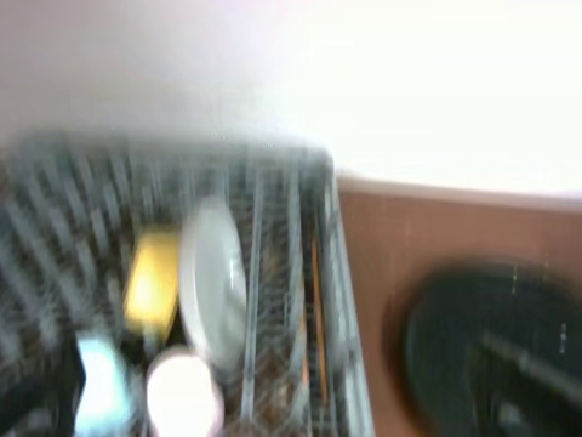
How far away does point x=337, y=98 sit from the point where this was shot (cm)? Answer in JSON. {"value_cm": 64.6}
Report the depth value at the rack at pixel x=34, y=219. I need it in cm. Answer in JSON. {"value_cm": 55.9}
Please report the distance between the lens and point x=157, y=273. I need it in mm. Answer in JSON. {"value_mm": 412}
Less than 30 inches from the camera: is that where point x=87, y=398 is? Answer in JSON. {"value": true}
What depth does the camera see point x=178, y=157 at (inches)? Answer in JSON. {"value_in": 24.6}
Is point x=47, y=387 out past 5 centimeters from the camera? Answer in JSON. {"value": true}
